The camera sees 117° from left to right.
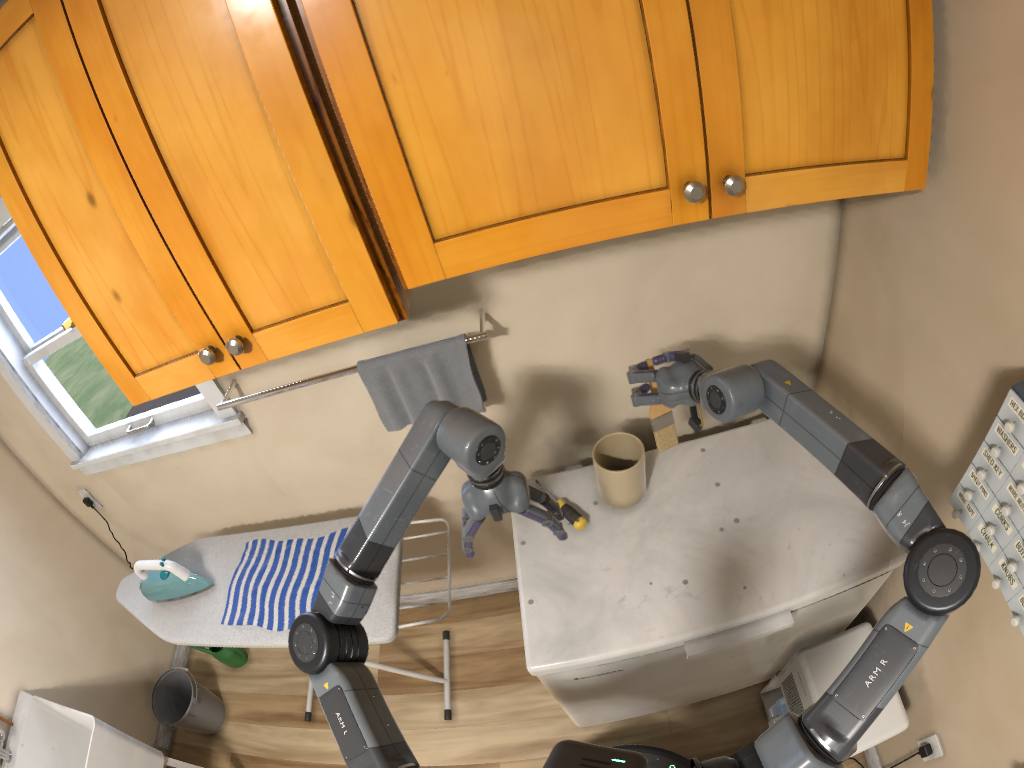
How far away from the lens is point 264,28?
444 millimetres

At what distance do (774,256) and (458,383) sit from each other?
0.810m

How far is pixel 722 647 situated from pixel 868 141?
3.192 ft

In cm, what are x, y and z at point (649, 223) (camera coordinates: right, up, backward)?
(19.4, 22.6, -66.3)

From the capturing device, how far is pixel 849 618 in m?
1.052

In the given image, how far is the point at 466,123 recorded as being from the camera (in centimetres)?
56.5

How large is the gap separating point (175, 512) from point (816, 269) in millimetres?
2209

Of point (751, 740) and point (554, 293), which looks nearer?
point (554, 293)

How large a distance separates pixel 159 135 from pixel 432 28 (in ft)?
1.312

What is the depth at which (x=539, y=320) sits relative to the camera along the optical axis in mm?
1139

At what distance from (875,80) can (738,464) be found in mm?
925

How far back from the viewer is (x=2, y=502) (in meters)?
1.169

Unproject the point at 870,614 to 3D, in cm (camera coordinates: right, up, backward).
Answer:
(107.8, -69.3, -111.9)

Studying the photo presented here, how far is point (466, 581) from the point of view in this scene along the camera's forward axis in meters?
1.889

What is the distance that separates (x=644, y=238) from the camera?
1022mm

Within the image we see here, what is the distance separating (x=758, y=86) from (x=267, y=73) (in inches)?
25.20

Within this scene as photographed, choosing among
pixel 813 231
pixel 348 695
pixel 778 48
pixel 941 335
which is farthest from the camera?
pixel 813 231

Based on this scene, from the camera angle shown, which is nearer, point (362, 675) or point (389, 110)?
point (389, 110)

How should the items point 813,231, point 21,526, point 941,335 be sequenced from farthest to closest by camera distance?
point 21,526 > point 813,231 > point 941,335

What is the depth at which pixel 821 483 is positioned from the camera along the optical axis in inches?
41.13

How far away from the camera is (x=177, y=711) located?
5.194ft

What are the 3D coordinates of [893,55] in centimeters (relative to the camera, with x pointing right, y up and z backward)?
(58.2, 50.1, -48.5)

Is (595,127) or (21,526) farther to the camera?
(21,526)
